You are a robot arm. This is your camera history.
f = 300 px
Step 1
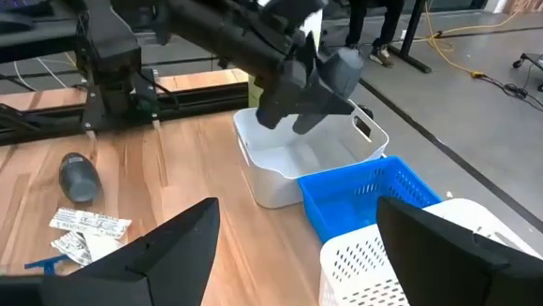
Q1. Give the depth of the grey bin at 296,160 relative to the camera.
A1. 49.4cm.

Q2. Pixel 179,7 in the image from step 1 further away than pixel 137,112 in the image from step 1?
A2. No.

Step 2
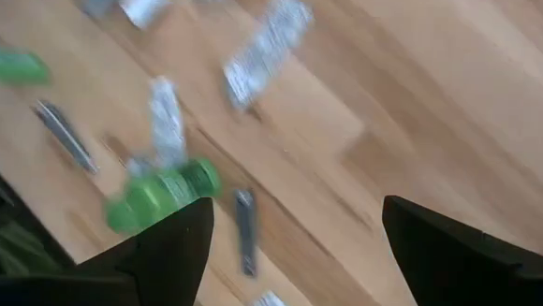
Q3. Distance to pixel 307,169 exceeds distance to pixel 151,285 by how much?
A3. 16.8cm.

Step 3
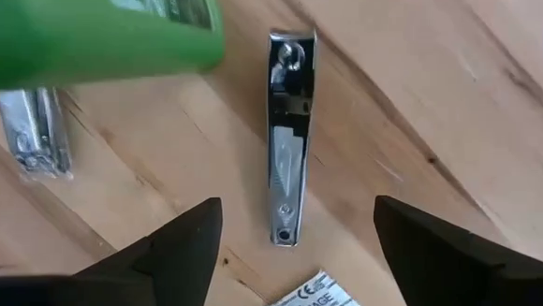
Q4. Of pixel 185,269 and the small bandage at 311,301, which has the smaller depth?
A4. Pixel 185,269.

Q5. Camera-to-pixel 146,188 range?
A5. 13.1cm.

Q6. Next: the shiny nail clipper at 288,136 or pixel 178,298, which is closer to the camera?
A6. Pixel 178,298.

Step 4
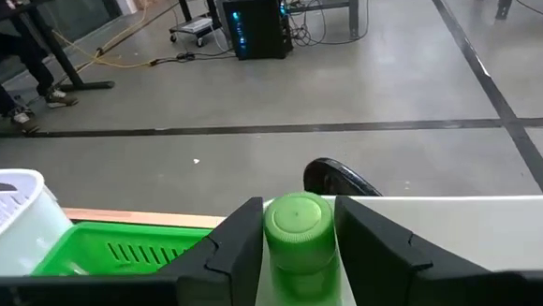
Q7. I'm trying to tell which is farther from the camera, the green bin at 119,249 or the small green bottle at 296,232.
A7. The green bin.

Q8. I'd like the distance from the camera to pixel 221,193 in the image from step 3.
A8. 12.7cm.

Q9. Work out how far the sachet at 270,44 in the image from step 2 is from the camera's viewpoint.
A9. 22.3cm.

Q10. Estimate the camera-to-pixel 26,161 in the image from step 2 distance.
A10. 32.7cm.

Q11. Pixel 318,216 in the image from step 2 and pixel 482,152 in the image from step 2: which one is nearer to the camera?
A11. Pixel 482,152 in the image from step 2.

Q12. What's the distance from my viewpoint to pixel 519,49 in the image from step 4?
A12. 201.9cm.

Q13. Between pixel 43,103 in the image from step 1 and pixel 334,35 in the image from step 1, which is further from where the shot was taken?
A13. Pixel 334,35 in the image from step 1.

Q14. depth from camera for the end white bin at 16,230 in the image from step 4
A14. 14.3cm.

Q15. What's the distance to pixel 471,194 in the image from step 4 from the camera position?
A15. 121.3cm.

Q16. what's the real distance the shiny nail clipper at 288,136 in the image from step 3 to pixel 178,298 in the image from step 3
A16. 5.9cm.

